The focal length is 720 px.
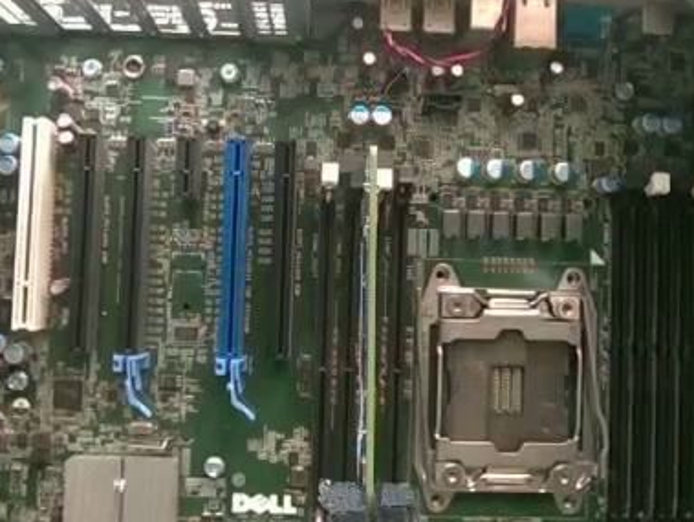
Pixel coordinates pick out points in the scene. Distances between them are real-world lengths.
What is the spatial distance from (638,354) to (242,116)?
0.195m

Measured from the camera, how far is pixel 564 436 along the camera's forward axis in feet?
1.001

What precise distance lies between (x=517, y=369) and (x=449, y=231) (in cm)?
6.4

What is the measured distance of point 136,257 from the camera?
0.975ft

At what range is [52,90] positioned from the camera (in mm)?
296

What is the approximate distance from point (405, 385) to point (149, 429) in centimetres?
10.7

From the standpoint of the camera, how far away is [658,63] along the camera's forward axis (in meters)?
0.313

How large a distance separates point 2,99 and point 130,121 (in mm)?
55

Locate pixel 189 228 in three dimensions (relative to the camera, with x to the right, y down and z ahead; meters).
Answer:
(-0.066, -0.014, 0.301)

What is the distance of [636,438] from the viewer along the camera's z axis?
306mm

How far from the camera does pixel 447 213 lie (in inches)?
11.96

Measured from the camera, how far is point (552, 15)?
28.1cm

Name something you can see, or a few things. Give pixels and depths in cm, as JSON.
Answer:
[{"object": "motherboard", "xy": [189, 337], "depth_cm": 29.9}]

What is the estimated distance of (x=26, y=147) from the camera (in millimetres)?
286

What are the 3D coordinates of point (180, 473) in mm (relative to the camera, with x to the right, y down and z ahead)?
(-69, 87, 298)
